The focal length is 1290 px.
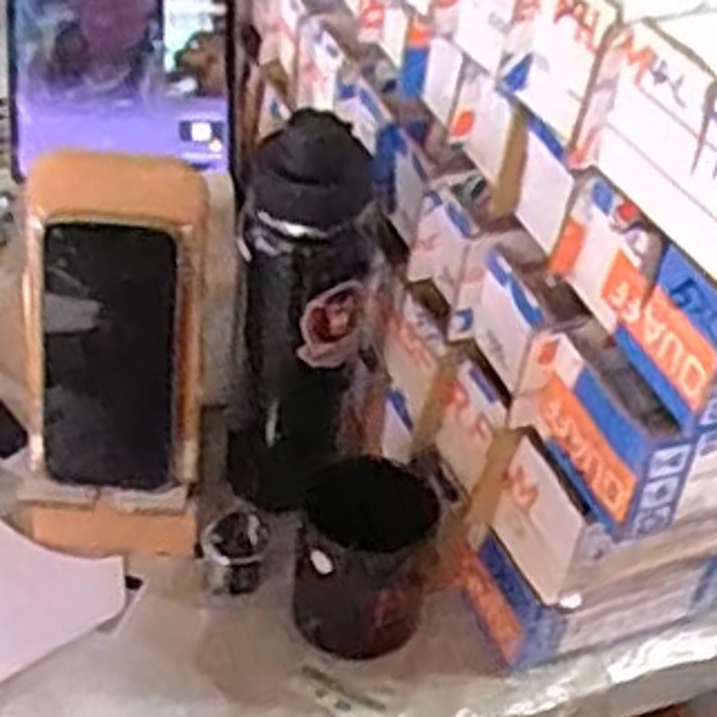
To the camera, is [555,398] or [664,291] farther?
[555,398]

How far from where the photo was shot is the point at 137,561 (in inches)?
32.18

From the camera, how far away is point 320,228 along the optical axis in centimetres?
72.8

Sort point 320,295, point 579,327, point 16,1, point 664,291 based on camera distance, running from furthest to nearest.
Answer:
1. point 16,1
2. point 320,295
3. point 579,327
4. point 664,291

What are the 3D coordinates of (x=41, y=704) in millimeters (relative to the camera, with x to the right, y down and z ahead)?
(-185, 202, 737)

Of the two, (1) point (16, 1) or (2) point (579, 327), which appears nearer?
(2) point (579, 327)

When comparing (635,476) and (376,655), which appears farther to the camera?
(376,655)

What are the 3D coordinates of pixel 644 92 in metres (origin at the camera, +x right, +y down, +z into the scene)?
(0.121, -0.112, 0.559)

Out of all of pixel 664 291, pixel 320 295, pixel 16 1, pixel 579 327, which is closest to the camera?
pixel 664 291

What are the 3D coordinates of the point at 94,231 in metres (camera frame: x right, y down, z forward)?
(-0.150, -0.072, 0.742)

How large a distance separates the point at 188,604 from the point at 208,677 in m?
0.052

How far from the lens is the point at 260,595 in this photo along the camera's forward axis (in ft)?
2.573

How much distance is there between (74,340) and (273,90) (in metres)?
0.301

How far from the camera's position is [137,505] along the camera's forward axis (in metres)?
0.800

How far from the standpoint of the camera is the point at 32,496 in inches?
32.07

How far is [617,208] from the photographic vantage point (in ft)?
2.000

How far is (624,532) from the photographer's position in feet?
2.126

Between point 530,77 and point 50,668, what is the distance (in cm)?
43.4

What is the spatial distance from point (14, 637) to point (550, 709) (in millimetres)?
337

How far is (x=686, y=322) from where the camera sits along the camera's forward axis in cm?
59.7

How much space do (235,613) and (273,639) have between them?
0.105 ft

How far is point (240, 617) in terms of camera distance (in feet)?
2.554

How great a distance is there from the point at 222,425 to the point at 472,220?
22.9 cm
